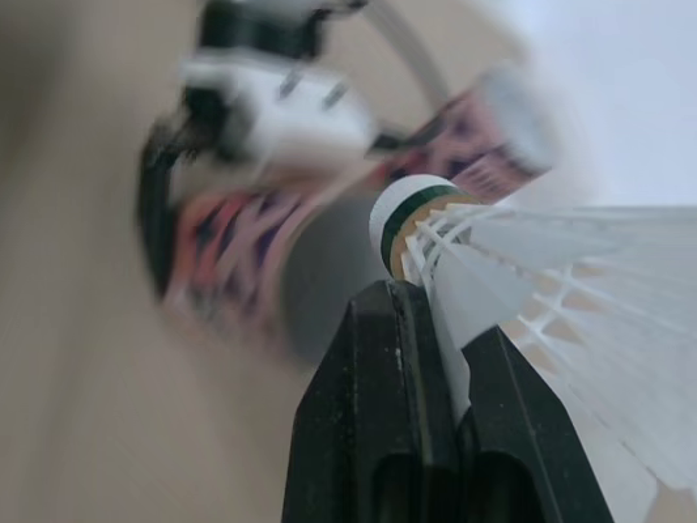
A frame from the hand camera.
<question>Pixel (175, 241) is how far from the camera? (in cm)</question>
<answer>23.1</answer>
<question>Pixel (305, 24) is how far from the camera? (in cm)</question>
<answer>23.7</answer>
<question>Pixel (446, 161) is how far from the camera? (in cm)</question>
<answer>28.6</answer>
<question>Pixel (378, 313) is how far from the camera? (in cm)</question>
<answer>7.3</answer>
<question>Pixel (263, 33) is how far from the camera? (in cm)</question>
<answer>22.3</answer>
